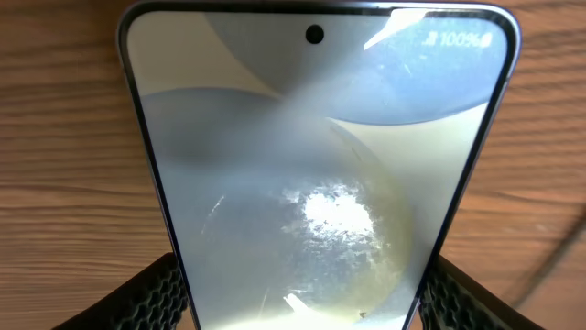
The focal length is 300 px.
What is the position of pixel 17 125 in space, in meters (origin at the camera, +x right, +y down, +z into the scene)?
(-0.107, -0.016, 0.114)

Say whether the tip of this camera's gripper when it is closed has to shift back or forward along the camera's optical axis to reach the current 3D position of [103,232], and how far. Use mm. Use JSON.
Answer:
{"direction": "forward", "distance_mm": 55}

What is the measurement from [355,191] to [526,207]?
0.155 metres

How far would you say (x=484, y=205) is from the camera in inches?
6.45

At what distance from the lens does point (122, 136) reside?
12.1 cm

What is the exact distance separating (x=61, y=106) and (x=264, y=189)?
96mm

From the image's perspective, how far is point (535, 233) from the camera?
0.596 feet

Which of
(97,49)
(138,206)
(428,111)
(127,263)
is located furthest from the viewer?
(127,263)

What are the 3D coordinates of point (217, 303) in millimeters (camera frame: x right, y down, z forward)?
(-22, 41, 87)

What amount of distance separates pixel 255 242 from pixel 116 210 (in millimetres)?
100

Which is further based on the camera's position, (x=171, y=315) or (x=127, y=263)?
(x=127, y=263)

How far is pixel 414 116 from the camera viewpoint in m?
0.061

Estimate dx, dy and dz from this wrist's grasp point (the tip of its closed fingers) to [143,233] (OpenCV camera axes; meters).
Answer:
(-0.076, 0.001, 0.057)

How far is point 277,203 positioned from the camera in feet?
0.233

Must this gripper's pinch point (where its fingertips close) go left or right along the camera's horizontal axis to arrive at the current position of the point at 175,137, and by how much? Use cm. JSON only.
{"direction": "left", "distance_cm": 2.4}

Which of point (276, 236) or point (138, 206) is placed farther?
point (138, 206)

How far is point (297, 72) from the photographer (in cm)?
5.7

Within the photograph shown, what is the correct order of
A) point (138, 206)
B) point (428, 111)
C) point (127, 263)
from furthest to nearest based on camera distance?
point (127, 263) → point (138, 206) → point (428, 111)

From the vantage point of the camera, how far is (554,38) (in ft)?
0.372

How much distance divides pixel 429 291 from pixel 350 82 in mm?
61

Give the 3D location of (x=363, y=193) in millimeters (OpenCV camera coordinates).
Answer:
(16, 7, 69)

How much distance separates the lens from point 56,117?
0.374 ft

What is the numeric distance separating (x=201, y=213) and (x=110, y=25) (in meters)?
0.074

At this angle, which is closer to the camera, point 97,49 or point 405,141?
point 405,141

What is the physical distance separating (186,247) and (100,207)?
90mm

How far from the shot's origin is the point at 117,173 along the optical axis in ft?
0.429

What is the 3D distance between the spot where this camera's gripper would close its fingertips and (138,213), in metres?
0.090
